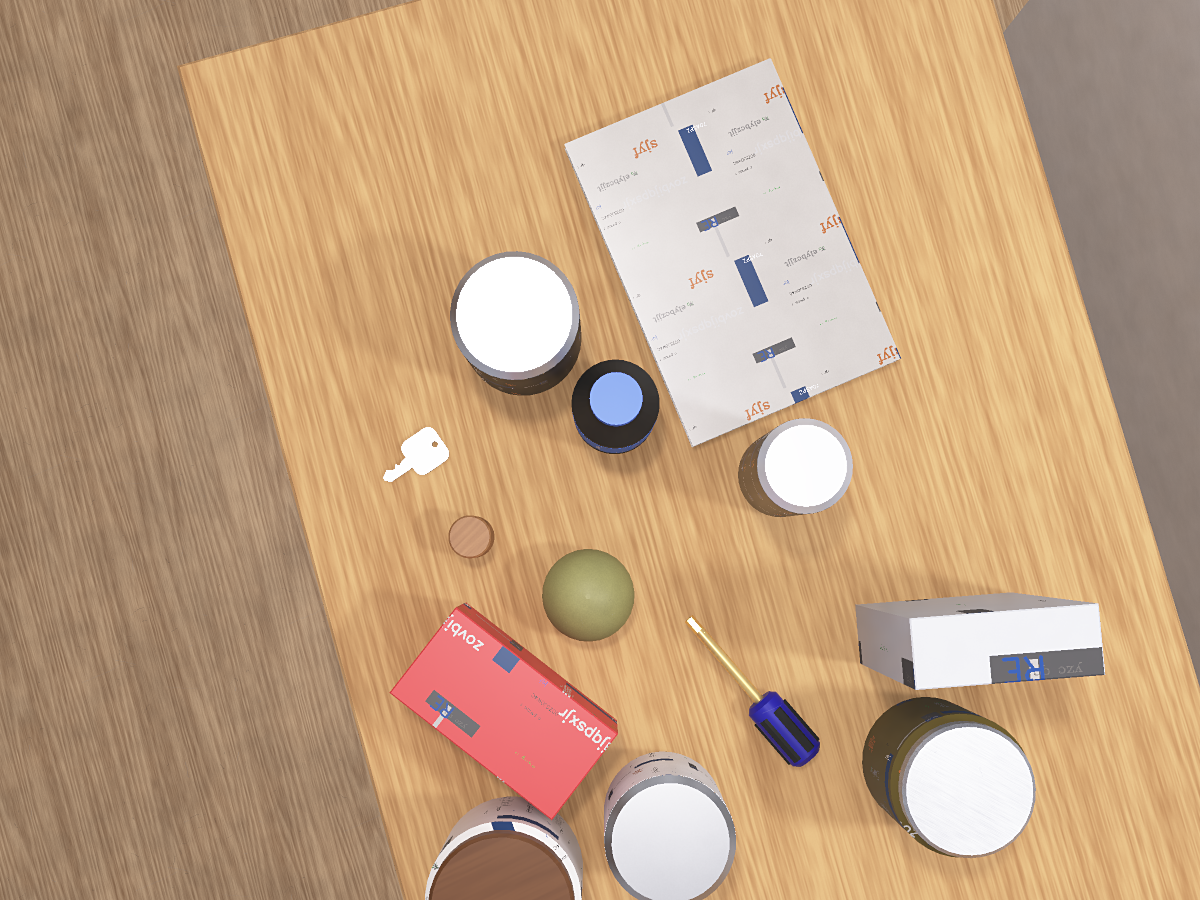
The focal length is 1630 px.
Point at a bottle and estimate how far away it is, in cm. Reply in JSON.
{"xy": [615, 406], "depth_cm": 92.5}
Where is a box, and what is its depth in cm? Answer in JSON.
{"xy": [506, 709], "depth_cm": 94.9}
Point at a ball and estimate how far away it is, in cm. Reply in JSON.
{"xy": [588, 595], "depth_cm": 97.1}
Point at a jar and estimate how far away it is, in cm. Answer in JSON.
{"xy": [949, 777], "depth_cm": 89.8}
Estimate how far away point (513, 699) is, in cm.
94.9
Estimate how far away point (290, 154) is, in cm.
104.3
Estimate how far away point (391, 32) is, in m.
1.048
